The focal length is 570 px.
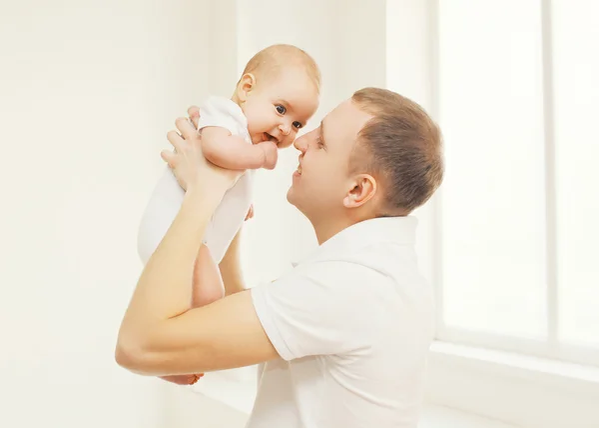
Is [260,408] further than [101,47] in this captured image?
No

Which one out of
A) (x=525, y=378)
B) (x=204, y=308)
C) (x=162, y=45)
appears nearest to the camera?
(x=204, y=308)

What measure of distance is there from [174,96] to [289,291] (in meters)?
1.76

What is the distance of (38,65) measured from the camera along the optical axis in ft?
7.13

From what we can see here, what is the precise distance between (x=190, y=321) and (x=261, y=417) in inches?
11.0

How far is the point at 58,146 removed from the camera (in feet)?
7.23

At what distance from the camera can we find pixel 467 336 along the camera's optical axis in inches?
81.2

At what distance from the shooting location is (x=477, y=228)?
213 centimetres

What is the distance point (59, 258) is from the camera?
86.5 inches

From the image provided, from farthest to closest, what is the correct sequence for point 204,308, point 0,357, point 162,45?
point 162,45
point 0,357
point 204,308

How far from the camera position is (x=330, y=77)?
2.37 metres

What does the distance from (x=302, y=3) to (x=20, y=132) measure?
1.24 m

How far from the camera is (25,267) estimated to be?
2.13 meters

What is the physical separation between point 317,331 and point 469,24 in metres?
1.64

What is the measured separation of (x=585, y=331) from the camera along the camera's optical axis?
179 centimetres

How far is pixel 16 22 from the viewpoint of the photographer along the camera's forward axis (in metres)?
2.13

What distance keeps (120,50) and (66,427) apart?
152cm

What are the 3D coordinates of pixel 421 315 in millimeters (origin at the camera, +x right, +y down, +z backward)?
(226, 187, -1058)

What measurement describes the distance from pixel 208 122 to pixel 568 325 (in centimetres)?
133

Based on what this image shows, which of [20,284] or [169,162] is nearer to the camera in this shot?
[169,162]

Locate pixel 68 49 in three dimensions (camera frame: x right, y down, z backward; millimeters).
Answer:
(-904, -642, -2240)

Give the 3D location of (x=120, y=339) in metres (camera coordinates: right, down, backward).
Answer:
(-0.32, 0.22, -1.02)

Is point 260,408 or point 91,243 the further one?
point 91,243
